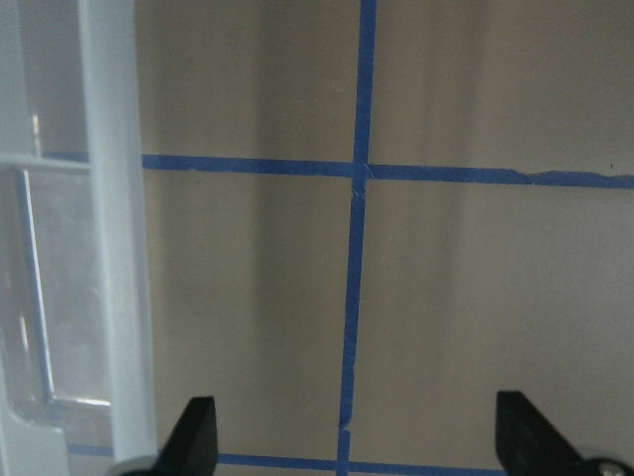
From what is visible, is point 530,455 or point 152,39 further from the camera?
point 152,39

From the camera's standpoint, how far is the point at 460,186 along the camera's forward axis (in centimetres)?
31.5

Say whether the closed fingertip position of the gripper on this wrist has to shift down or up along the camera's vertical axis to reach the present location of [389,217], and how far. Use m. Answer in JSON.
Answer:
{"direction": "up", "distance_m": 0.072}

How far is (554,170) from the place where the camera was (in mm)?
309

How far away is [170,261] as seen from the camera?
340 mm

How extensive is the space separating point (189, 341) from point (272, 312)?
70 millimetres

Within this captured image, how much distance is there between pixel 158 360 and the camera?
0.362 m

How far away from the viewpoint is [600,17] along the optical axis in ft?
0.930

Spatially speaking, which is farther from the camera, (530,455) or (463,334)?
(463,334)

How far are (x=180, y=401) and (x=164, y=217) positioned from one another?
15.1 cm

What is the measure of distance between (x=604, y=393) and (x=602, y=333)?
2.00 inches

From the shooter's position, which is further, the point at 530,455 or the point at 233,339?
the point at 233,339

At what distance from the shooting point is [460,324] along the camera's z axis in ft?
1.119

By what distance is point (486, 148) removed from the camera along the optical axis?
0.307 m

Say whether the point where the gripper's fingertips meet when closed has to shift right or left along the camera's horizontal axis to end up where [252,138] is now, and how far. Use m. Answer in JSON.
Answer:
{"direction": "left", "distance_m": 0.057}

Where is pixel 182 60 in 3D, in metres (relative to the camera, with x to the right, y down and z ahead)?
(-0.090, -0.116, 0.303)

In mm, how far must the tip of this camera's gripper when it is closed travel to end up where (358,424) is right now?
228

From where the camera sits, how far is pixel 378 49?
0.295 metres

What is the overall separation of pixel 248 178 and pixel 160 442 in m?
0.235

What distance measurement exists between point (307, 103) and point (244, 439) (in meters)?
0.269

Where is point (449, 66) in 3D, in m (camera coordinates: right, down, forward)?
(0.084, -0.110, 0.296)

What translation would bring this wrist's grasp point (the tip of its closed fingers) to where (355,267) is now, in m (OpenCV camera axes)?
(0.014, -0.036, 0.174)

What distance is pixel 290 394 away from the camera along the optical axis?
363mm

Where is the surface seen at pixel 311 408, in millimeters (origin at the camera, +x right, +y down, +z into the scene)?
(-6, 135, 366)

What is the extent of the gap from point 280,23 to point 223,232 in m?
0.145
